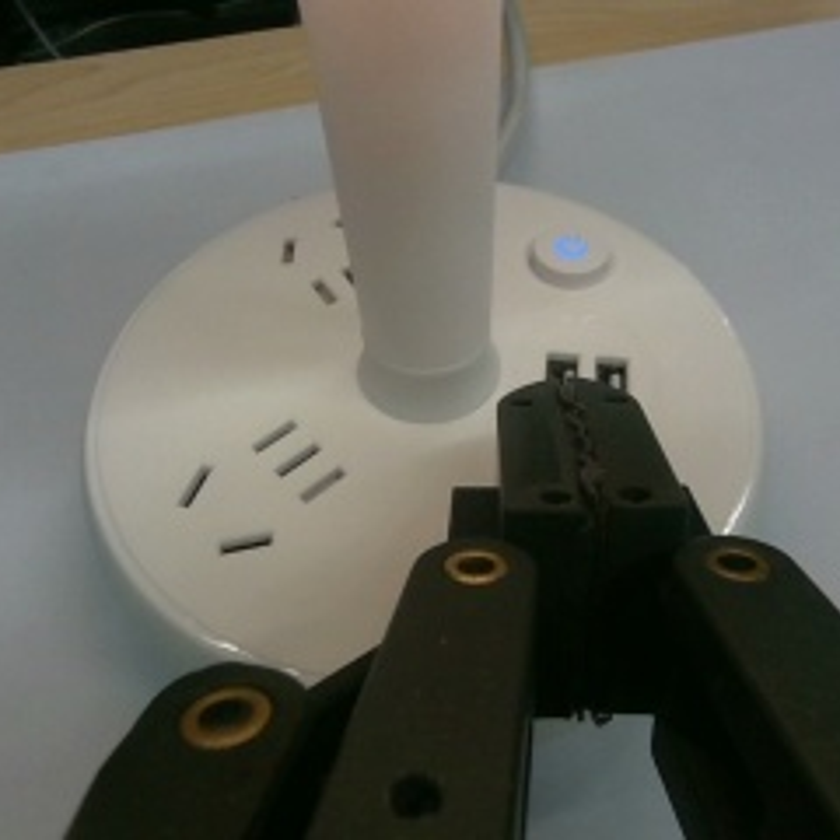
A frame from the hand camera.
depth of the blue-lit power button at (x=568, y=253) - 15cm
